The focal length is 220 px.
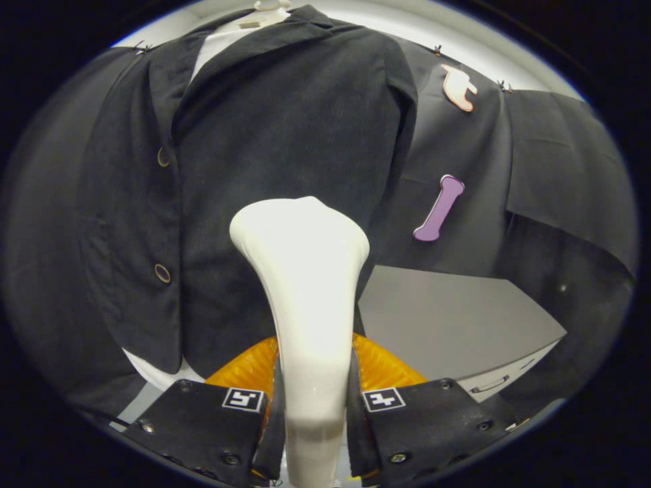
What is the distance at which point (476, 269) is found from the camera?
2.645ft

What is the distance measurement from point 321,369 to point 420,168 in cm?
72.5

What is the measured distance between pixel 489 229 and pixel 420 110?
1.960ft

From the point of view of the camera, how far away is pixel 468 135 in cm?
60.3

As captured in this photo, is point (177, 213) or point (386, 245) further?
point (386, 245)

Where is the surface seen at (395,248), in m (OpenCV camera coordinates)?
(0.250, 0.017, 0.772)

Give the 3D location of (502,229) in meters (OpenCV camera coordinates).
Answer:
(0.749, -0.081, 0.720)

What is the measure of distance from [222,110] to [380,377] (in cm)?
24.3

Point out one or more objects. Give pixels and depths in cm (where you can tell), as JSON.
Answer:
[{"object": "garment steamer", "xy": [305, 298]}, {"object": "jacket", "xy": [259, 176], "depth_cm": 17.0}, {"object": "cabinet", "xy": [456, 322]}, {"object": "hanger", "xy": [266, 12]}]

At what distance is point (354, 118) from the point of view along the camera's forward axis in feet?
0.568

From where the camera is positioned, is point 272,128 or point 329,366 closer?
point 329,366

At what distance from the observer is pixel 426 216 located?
0.740 m

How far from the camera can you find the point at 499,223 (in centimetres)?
71.8

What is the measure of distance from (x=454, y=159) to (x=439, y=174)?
0.100m

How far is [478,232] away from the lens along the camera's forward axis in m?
0.760

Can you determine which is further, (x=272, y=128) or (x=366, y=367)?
(x=272, y=128)

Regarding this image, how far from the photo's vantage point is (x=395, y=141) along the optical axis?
201 mm

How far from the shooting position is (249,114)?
0.152m
